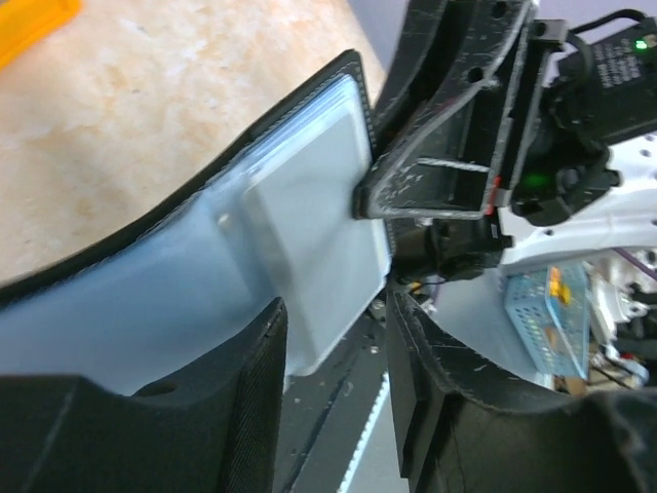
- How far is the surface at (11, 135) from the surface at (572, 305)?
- 1.051 m
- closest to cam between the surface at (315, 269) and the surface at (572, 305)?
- the surface at (315, 269)
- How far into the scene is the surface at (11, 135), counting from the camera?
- 0.284 m
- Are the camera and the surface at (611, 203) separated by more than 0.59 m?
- nope
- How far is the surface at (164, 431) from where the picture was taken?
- 0.047 m
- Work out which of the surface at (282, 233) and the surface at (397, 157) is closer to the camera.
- the surface at (282, 233)
